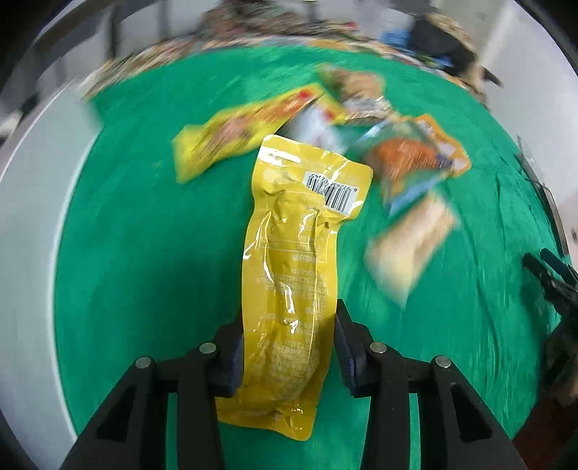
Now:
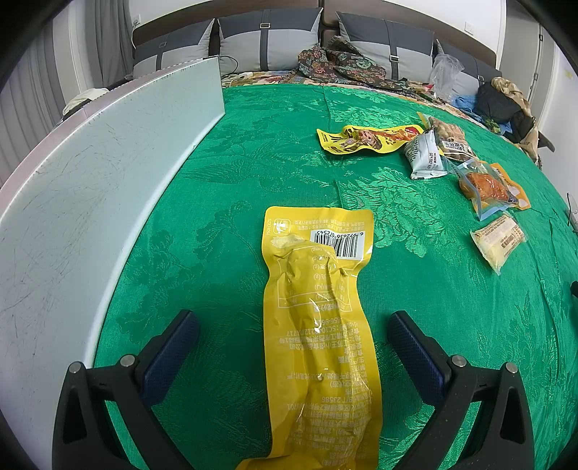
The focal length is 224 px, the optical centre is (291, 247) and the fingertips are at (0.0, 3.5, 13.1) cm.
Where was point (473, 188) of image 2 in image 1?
[382, 167]
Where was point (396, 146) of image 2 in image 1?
[275, 128]
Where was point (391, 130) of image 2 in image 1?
[274, 102]
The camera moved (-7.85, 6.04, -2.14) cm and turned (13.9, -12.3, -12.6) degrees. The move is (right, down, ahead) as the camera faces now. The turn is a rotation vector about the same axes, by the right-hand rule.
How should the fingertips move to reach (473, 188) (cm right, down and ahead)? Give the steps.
In image 1: (382, 167)
Lens distortion: too large to triangulate
Depth ≈ 16.0 cm
Right of the camera ≈ 18.0 cm
Down from the camera ≈ -5.9 cm
Offset = (right, down, depth) - fingertips = (18.0, -5.9, 16.0) - (0.0, 3.5, 13.1) = (18.0, -9.4, 2.9) cm
Between the fingers? no
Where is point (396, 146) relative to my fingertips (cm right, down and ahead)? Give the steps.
In image 1: (275, 128)
Lens distortion: too large to triangulate
Depth ≈ 21.1 cm
Right of the camera ≈ 11.8 cm
Down from the camera ≈ -11.3 cm
Offset = (right, down, depth) - fingertips = (11.8, -11.3, 21.1) - (0.0, 3.5, 13.1) = (11.8, -14.8, 8.0) cm
Between the fingers? no
